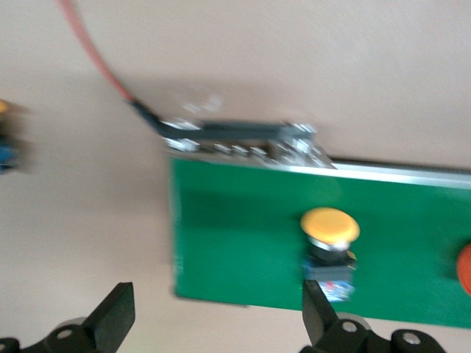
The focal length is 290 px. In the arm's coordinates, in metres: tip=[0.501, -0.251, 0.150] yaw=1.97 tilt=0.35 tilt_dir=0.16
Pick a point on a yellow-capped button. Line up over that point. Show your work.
Yellow-capped button: pixel (327, 224)
Where the gripper would land: (233, 210)
Gap right in the image ≈ 0.078 m
Gap up in the image ≈ -0.006 m
Image right, in the arm's axes = (cos(yaw), sin(yaw)) = (cos(1.97), sin(1.97)) = (-0.389, 0.921)
Image up, in the arm's axes = (-sin(yaw), cos(yaw)) = (-0.921, -0.389)
Move = gap right × image right + gap up × image up = 0.078 × (-0.389, 0.921) + (-0.006) × (-0.921, -0.389) = (-0.025, 0.074) m
Target = tip + move = (0.501, -0.251) + (-0.025, 0.074) = (0.476, -0.177) m
Distance to move = √((-0.025)² + 0.074²) = 0.078 m
Lined up already (within 0.02 m)? 0.078 ≥ 0.02, so no
